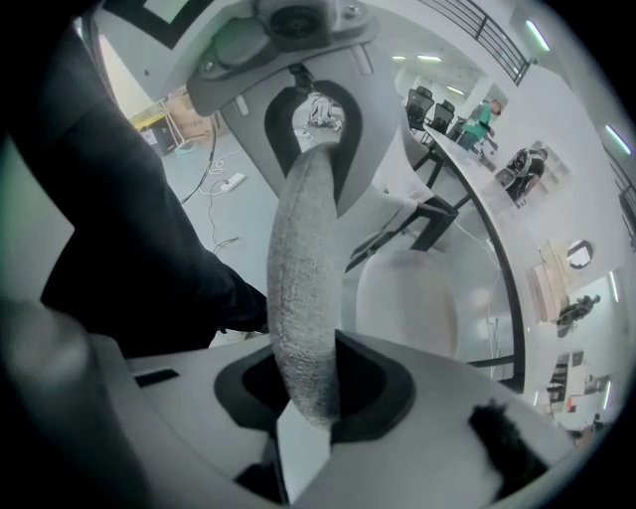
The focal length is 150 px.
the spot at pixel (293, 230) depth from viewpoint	7.8 centimeters
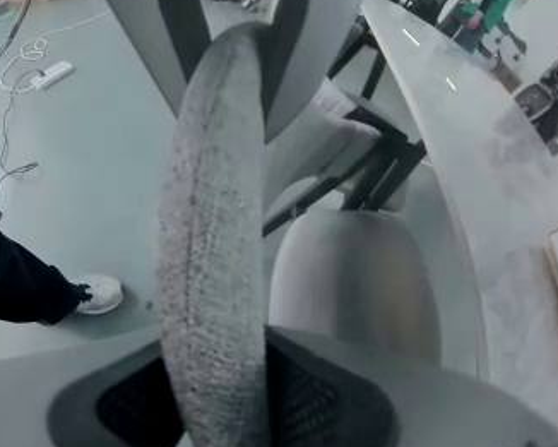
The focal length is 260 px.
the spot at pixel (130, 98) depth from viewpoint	98.9 centimeters
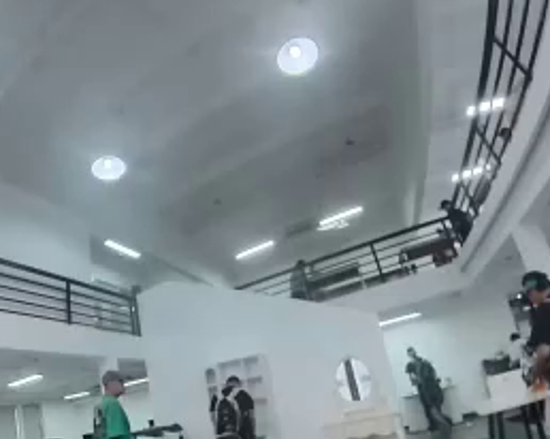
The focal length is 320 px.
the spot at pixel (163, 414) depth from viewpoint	407.5 centimeters
